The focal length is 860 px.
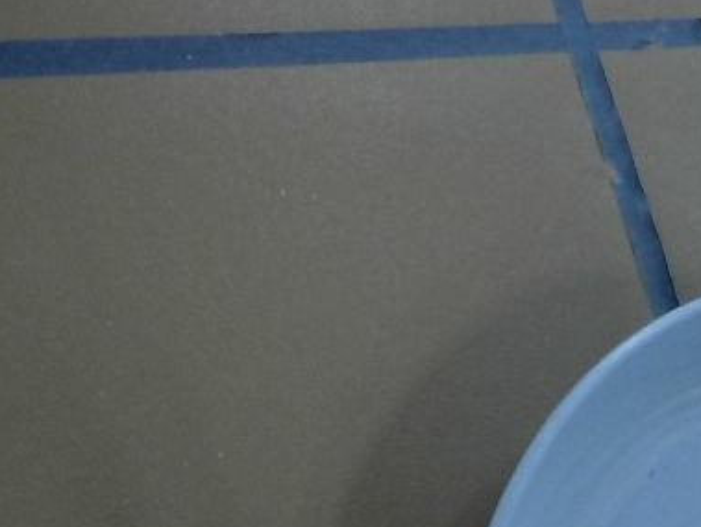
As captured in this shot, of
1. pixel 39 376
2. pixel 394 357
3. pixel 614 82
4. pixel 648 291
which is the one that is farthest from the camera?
pixel 614 82

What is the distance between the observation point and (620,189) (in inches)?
9.51

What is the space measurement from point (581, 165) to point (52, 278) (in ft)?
0.468

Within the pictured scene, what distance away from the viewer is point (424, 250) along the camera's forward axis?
0.718 feet

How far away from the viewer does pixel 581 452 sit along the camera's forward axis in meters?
0.186

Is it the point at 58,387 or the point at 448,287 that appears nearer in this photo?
the point at 58,387

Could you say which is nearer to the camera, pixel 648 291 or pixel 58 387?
pixel 58 387

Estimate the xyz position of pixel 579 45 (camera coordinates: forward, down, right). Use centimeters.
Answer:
(25.5, -6.5, 6.8)

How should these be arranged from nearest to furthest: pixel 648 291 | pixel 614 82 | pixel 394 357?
1. pixel 394 357
2. pixel 648 291
3. pixel 614 82

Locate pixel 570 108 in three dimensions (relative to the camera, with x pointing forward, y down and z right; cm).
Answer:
(24.6, -4.5, 6.3)

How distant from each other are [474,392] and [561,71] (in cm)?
10.2

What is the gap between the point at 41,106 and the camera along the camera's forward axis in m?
0.206

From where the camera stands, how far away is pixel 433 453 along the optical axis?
202 mm

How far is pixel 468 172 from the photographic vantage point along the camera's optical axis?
9.06 inches

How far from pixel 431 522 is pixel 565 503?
0.032 metres

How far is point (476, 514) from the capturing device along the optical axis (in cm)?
20.1

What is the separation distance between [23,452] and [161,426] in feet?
0.092

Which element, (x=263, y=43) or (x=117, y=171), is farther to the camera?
(x=263, y=43)

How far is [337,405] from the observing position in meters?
0.200

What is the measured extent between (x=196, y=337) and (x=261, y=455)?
0.100 ft

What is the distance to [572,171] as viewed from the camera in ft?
0.785

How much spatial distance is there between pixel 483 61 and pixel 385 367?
0.311 feet

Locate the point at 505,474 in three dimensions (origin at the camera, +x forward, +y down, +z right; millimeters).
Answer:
(206, 52, 38)
